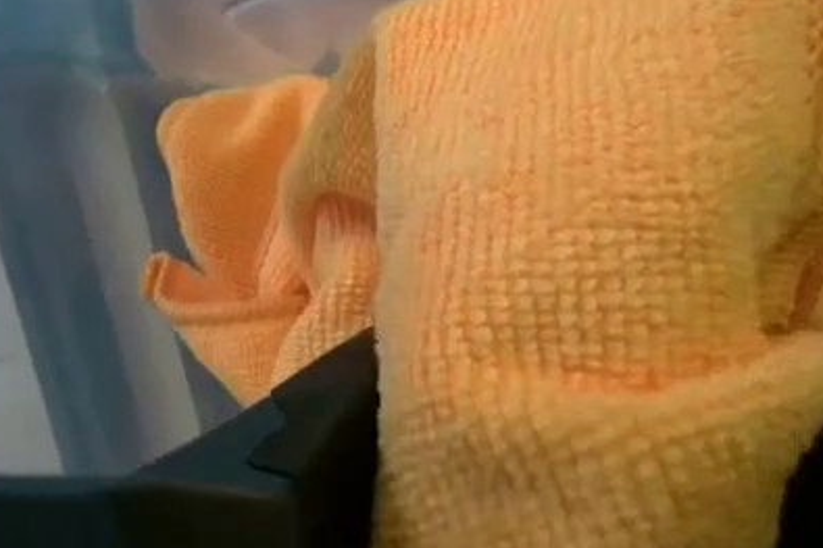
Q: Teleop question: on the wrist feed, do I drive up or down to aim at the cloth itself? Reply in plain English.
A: Should be up.
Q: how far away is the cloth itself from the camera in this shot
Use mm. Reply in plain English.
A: Close to 72 mm.
